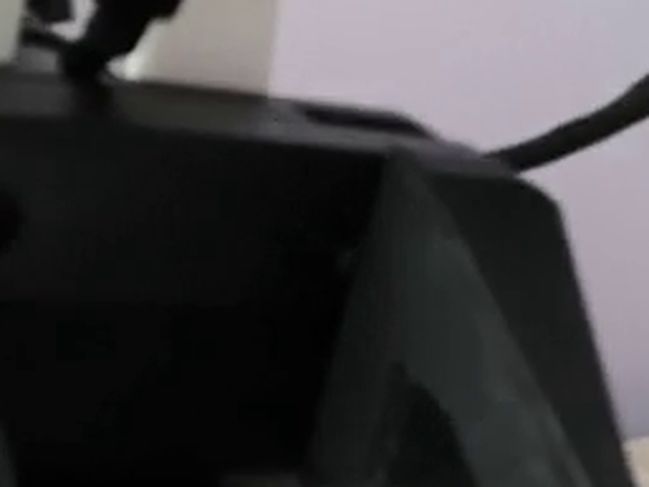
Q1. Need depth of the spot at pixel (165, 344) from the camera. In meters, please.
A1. about 0.147 m

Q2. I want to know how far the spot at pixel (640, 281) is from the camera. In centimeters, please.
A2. about 77.8 cm

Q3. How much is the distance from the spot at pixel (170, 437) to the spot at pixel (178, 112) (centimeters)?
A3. about 4.0 cm

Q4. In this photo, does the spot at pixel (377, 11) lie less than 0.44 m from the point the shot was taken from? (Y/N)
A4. N

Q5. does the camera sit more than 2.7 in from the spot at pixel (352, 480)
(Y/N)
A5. Y

